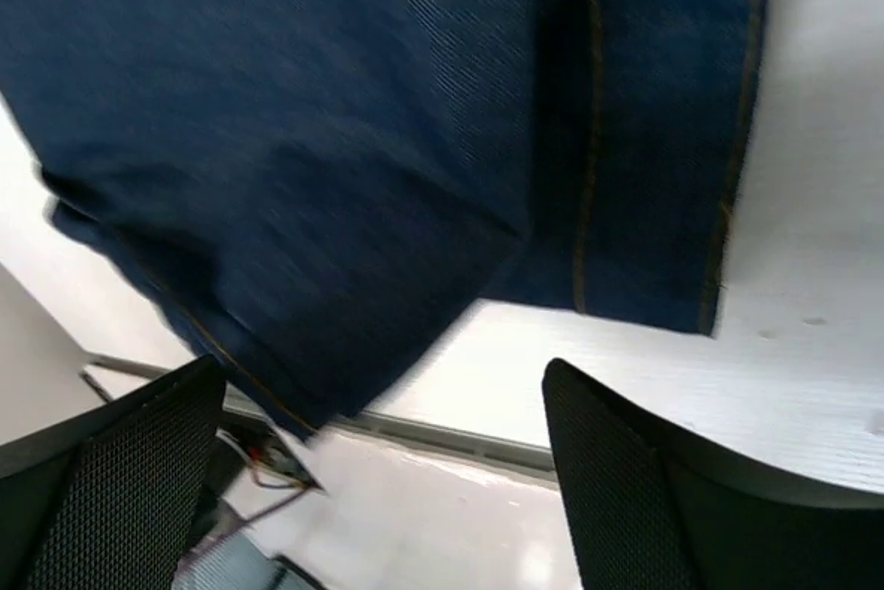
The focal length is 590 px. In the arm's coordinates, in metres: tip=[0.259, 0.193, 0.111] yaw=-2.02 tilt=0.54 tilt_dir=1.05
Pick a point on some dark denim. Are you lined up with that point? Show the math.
Dark denim: pixel (457, 91)
Where the gripper would land: (424, 312)
Offset right in the image: about -0.002 m
Offset up in the image: about 0.059 m
Image right, in the arm's axes = (cos(yaw), sin(yaw)) = (cos(-2.02), sin(-2.02)) = (-0.434, -0.901)
Image up, in the arm's axes = (-sin(yaw), cos(yaw)) = (0.901, -0.434)
Move = offset right * image right + offset up * image up = -0.002 * (-0.434, -0.901) + 0.059 * (0.901, -0.434) = (0.054, -0.024) m
Goal = tip + move = (0.259, 0.193) + (0.054, -0.024) = (0.313, 0.169) m
Length of the move = sqrt(0.054^2 + (-0.024)^2) = 0.059 m
Lined up (within 0.02 m)? 0.059 >= 0.02, so no
